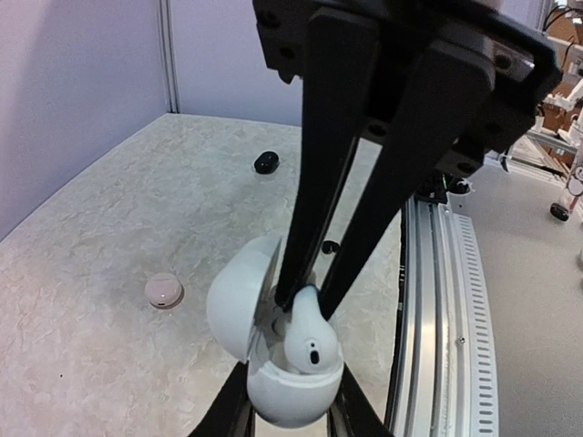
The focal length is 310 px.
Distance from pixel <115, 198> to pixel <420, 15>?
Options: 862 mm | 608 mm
608 mm
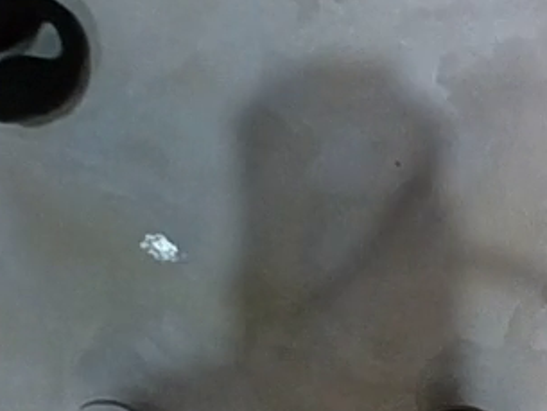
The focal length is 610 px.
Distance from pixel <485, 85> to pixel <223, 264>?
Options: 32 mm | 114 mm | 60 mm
60 mm
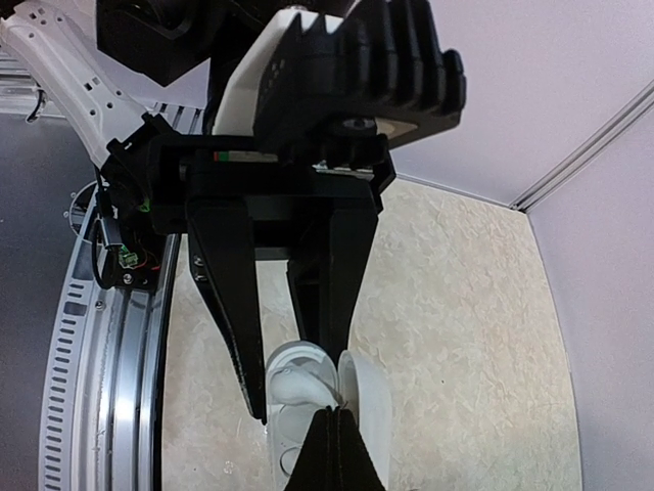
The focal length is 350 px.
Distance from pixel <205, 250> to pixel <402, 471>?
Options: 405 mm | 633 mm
405 mm
